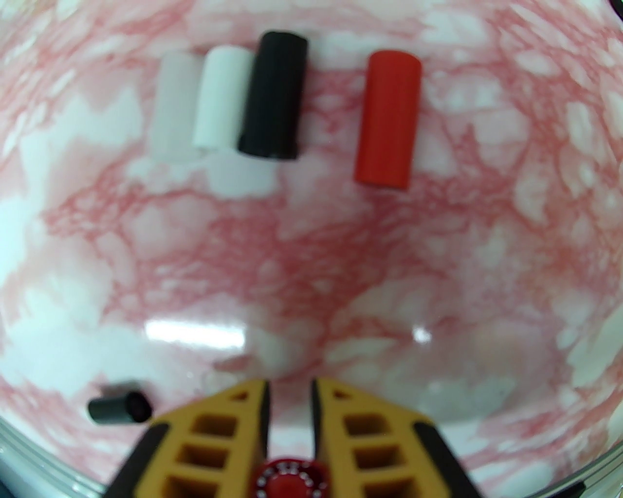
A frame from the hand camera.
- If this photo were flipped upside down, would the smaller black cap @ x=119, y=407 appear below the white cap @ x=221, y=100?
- no
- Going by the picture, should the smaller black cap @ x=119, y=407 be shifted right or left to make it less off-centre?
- right
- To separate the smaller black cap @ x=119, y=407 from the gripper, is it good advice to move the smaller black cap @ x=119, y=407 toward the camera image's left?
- yes
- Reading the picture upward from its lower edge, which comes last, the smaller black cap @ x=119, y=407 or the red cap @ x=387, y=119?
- the red cap
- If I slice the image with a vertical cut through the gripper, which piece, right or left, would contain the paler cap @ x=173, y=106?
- left
